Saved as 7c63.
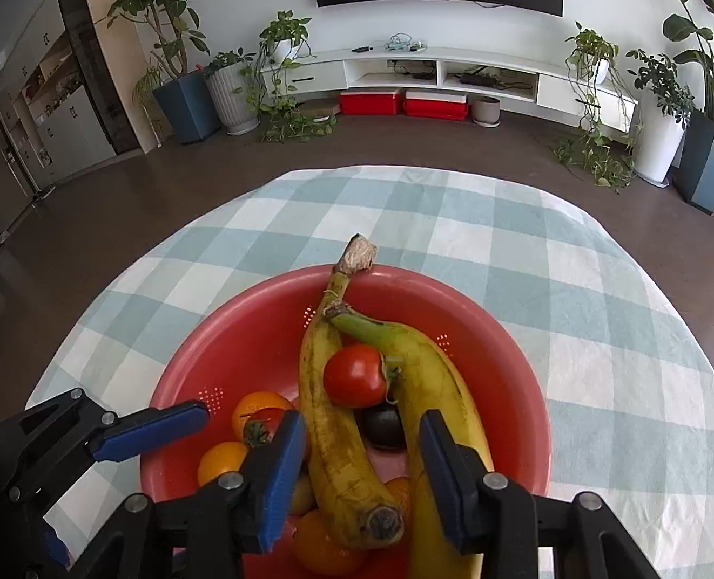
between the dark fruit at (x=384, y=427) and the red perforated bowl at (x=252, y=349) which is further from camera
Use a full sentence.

In this photo, of the dark fruit at (x=384, y=427) and the red perforated bowl at (x=252, y=349), the more distant one is the red perforated bowl.

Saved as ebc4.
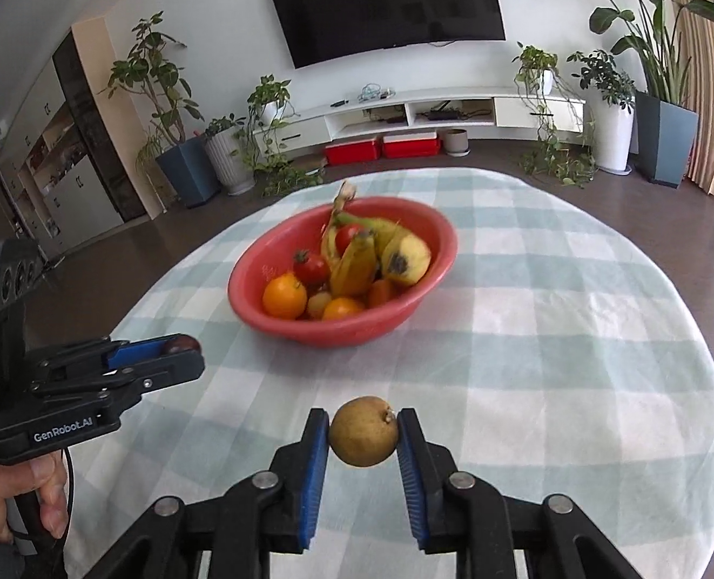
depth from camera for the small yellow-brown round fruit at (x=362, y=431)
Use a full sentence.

Looking through the camera, the small yellow-brown round fruit at (x=362, y=431) is about 3.4 in away.

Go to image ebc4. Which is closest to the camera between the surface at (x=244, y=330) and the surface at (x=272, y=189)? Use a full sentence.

Comparing the surface at (x=244, y=330) with the surface at (x=272, y=189), the nearer to the camera is the surface at (x=244, y=330).

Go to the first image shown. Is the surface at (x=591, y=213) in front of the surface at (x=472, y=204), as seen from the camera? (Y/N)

N

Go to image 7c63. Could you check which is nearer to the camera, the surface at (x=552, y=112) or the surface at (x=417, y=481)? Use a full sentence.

The surface at (x=552, y=112) and the surface at (x=417, y=481) differ in depth, and the closer of them is the surface at (x=417, y=481).

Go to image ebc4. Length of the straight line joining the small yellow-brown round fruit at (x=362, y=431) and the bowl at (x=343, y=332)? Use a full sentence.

The straight-line distance between the small yellow-brown round fruit at (x=362, y=431) and the bowl at (x=343, y=332) is 4.7 in.

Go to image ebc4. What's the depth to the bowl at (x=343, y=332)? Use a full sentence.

The camera sees the bowl at (x=343, y=332) at a depth of 8.1 in.

